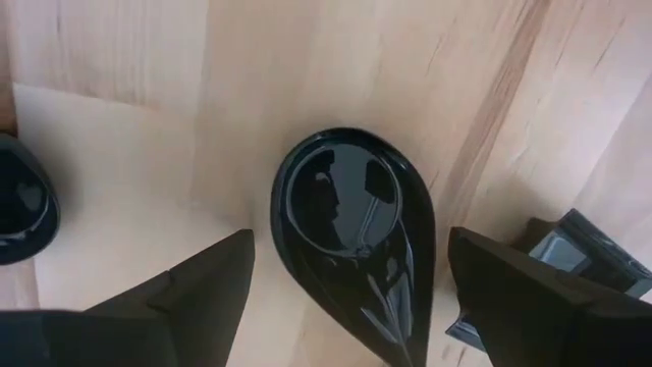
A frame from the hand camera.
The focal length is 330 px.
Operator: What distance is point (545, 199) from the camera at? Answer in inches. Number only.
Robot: 4.9
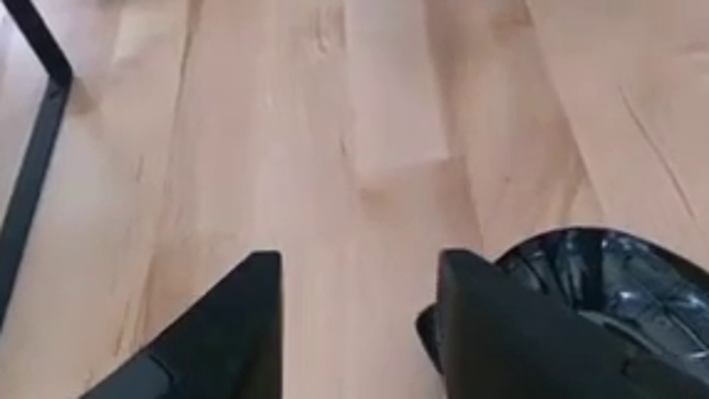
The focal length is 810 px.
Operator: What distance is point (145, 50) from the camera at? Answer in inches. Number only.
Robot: 17.9
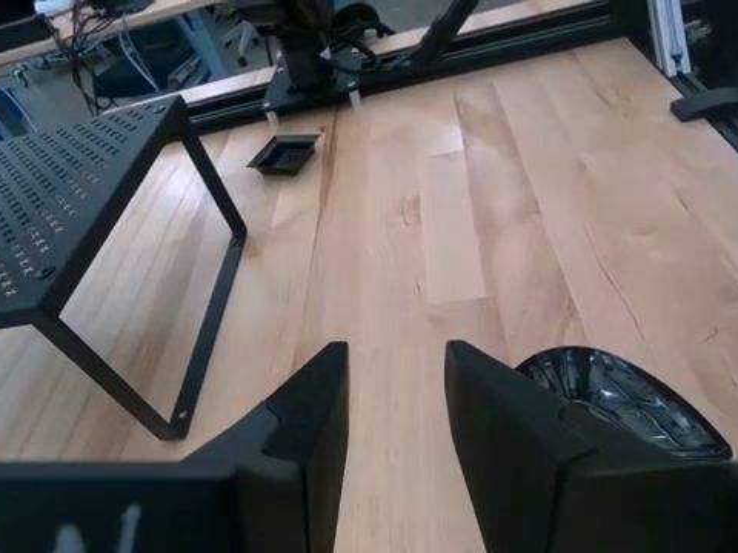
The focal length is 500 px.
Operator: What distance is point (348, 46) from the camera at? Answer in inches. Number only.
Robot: 25.9
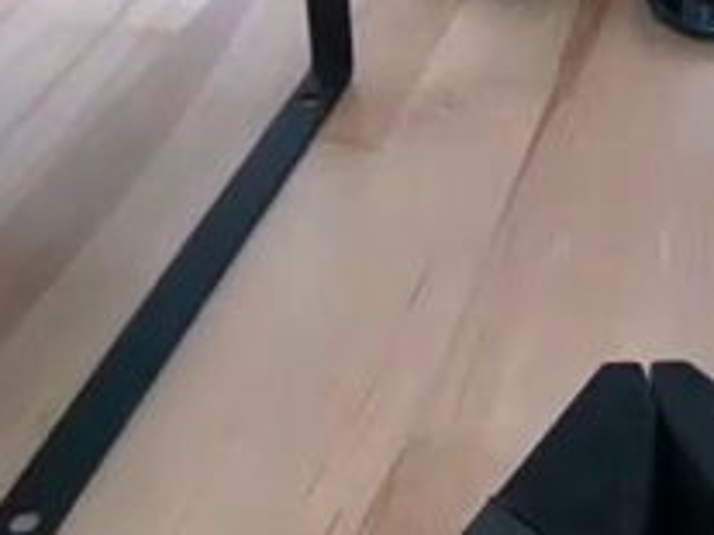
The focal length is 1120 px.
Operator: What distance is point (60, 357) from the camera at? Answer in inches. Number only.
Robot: 12.1
